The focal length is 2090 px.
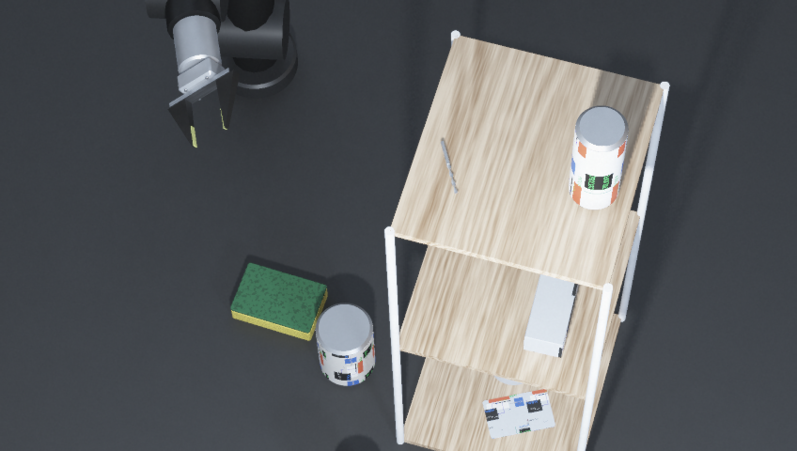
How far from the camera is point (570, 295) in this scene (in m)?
2.43

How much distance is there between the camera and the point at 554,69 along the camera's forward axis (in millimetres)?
2264

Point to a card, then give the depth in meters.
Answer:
[519,413], 2.729 meters

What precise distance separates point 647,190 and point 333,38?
707 mm

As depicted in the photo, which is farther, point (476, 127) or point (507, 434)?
point (507, 434)

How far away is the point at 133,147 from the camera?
9.614ft

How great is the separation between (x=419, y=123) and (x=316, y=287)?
30.2 centimetres

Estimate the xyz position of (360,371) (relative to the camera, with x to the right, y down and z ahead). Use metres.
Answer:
(-0.050, 0.191, 2.727)

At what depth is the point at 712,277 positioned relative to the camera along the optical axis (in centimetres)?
282.3

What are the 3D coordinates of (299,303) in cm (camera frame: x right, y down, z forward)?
(-13.2, 10.4, 278.3)

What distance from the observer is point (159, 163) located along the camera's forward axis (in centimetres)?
291.8

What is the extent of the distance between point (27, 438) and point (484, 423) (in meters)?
0.60

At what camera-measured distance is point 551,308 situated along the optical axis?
2.43 metres

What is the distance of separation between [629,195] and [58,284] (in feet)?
3.15

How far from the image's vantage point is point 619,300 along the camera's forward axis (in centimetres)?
281.1

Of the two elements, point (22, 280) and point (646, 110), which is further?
point (22, 280)

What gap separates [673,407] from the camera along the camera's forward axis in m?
2.74

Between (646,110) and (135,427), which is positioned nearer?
(646,110)
